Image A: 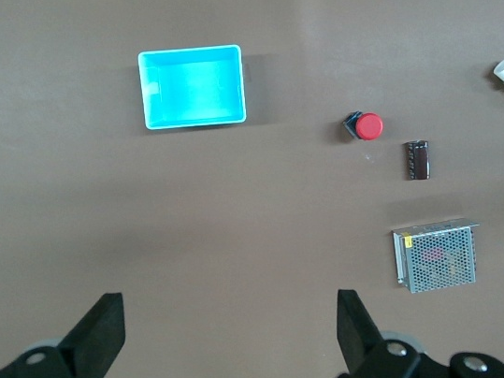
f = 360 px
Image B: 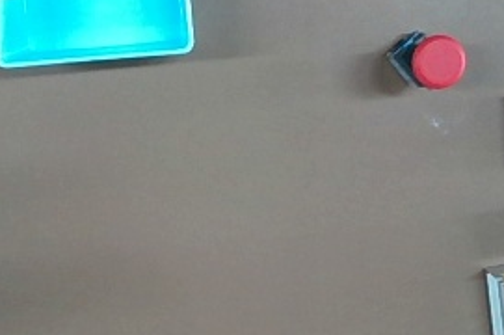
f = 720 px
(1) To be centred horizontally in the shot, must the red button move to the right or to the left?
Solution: left
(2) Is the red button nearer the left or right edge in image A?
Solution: right
